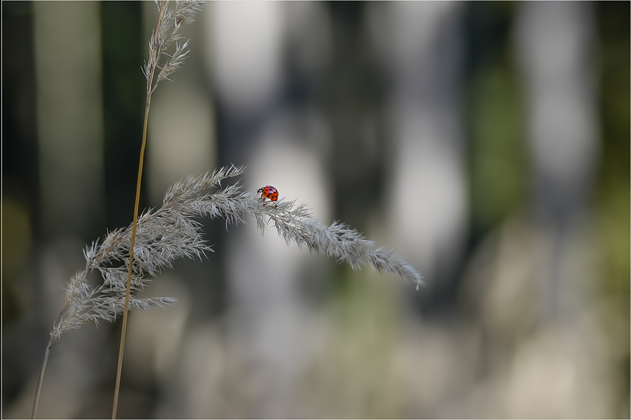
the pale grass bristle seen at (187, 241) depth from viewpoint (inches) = 5.9
